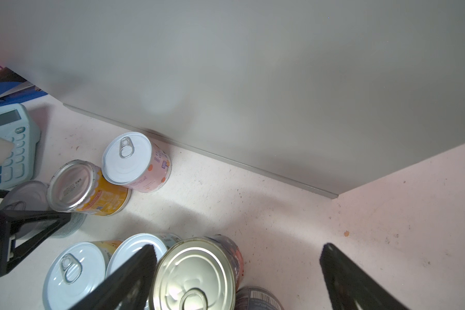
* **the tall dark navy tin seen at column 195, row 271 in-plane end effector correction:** 3 cm to the left, 7 cm down
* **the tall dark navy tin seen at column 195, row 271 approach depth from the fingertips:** 3 cm
